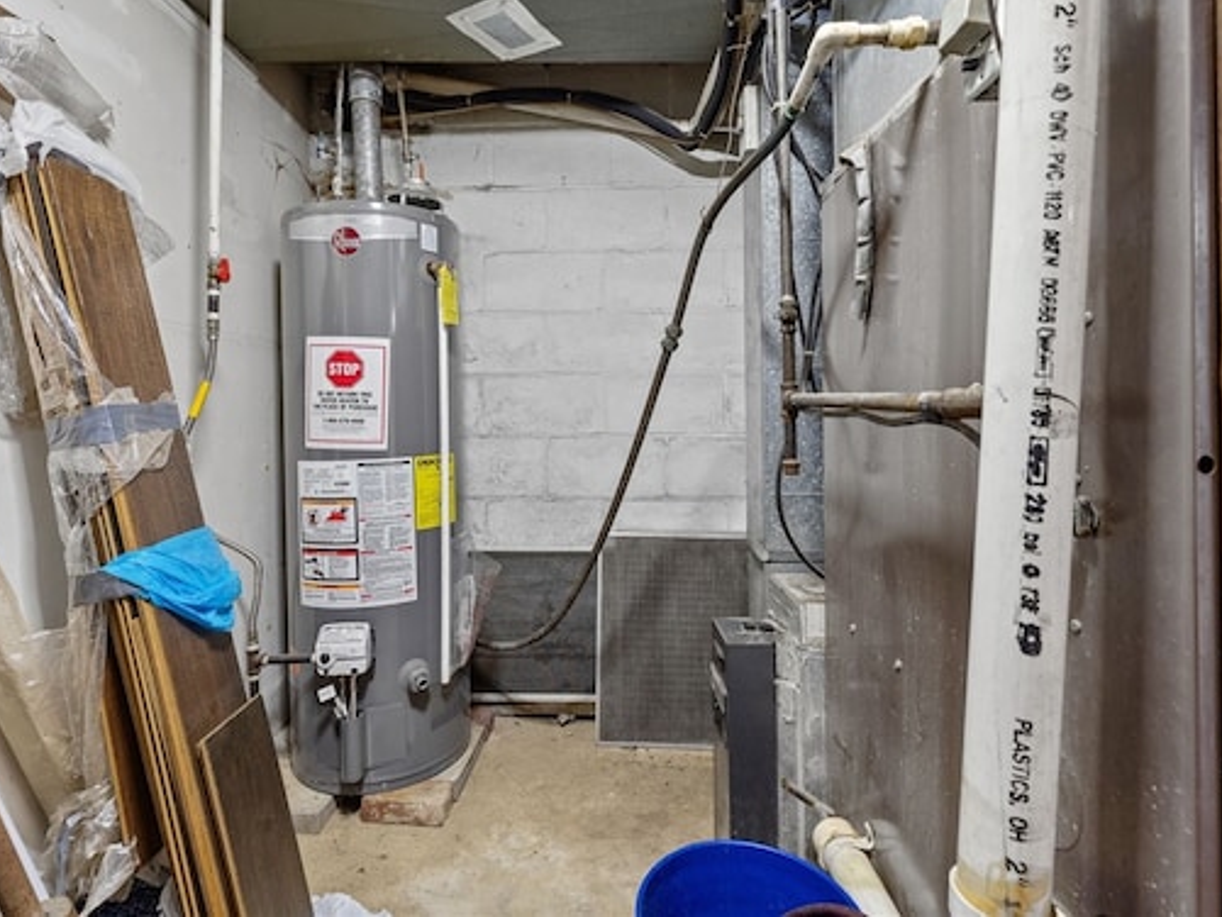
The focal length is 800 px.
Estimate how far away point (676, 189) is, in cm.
214.2
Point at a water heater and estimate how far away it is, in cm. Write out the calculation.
Position in the image: (374, 481)
Opposite edges: (364, 71), (379, 788)
Size in the image = sqrt((379 - 364)**2 + (788 - 71)**2) = 717 px
Actual size ~ 153.4 cm
Depth = focal length * actual size / size in the image = 800 * 153.4 / 717 = 171.2 cm
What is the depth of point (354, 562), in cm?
167.6
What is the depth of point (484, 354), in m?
2.159
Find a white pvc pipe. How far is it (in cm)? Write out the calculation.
Position in the image: (445, 498)
Opposite edges: (445, 269), (445, 684)
Size in the image = 684 - 269 = 415 px
Actual size ~ 92.6 cm
Depth = focal length * actual size / size in the image = 800 * 92.6 / 415 = 178.5 cm
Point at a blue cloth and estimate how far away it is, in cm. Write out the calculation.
Position in the image: (184, 579)
Opposite edges: (120, 554), (235, 598)
Size in the image = sqrt((235 - 120)**2 + (598 - 554)**2) = 123 px
Actual size ~ 19.1 cm
Depth = focal length * actual size / size in the image = 800 * 19.1 / 123 = 124.2 cm
